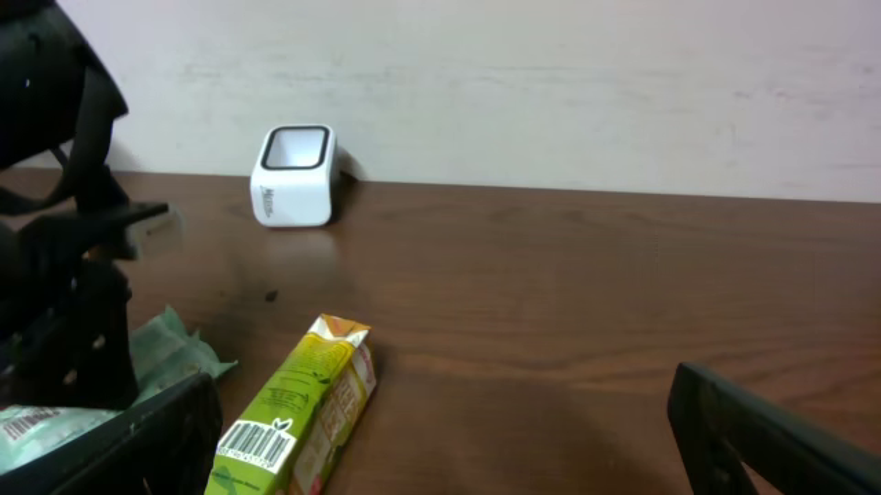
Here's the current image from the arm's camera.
Input: How far away does the green packet at pixel (282,440) sit from the point where this was shot? No need to be exact. Tell me briefly.
Output: The camera is 8 in from the green packet at pixel (282,440).
Input: Horizontal and vertical move so the jaws point at the green packet at pixel (282,440)? No need to be exact. Tell me briefly.
Output: The offset is 3 in left and 4 in down.
